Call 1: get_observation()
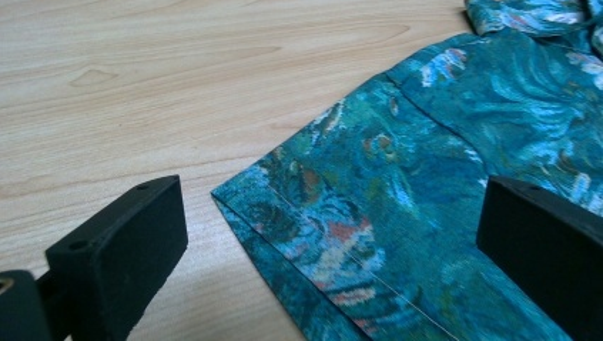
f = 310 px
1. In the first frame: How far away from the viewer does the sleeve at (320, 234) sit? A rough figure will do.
5 in
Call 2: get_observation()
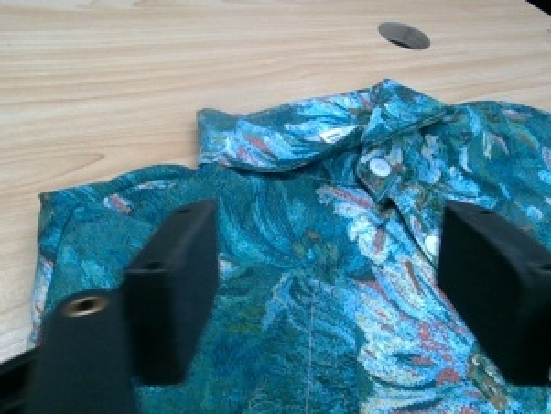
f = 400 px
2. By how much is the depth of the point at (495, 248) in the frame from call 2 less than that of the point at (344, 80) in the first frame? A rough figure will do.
4 in
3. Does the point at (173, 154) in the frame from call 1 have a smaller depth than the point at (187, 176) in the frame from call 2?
yes
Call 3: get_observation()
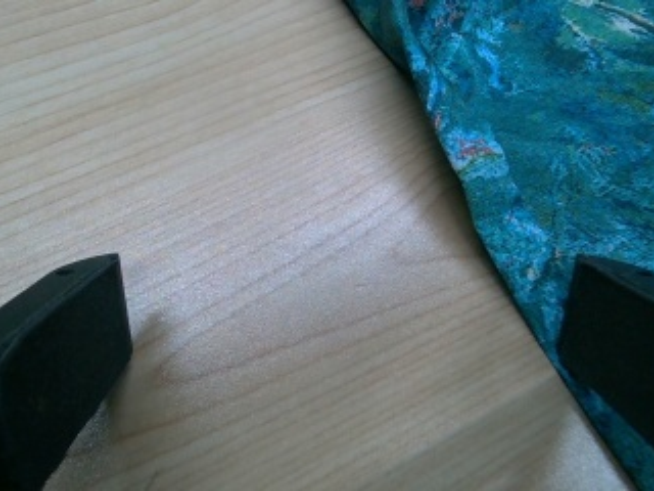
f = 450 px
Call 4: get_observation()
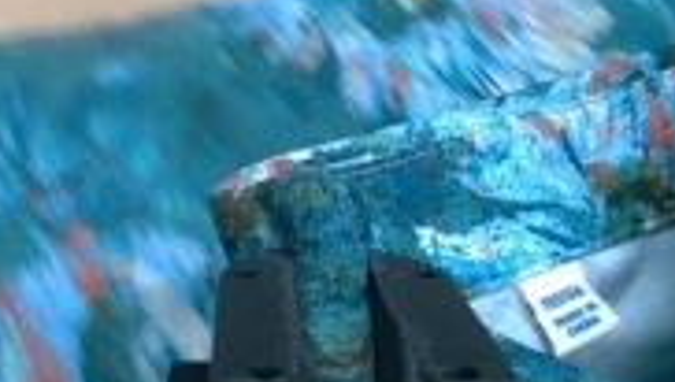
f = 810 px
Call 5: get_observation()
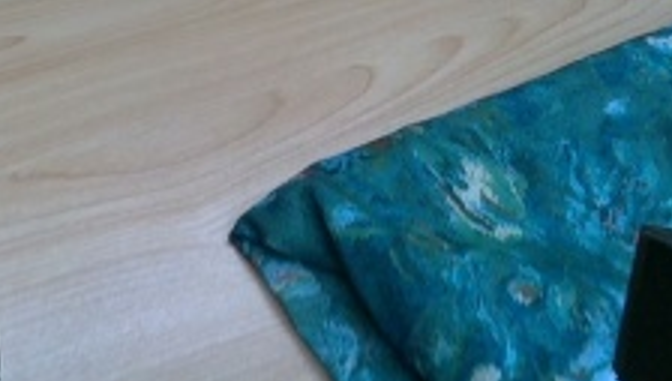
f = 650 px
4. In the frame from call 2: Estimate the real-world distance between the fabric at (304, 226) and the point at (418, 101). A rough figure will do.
5 in
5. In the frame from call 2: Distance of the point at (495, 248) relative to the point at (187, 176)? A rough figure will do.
5 in
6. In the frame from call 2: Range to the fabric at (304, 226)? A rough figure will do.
8 in
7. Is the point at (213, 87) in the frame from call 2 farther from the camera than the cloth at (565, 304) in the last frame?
yes
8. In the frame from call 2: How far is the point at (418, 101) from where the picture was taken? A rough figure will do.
10 in
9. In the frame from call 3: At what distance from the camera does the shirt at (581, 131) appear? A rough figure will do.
5 in
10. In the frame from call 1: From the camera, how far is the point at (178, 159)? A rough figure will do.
6 in
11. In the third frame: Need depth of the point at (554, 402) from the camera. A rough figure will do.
4 in
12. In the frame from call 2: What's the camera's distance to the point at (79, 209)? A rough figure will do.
6 in
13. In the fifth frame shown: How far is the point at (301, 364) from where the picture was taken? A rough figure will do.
7 in
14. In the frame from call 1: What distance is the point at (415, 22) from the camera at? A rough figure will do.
9 in
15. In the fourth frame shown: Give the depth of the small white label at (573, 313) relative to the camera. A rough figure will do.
5 in
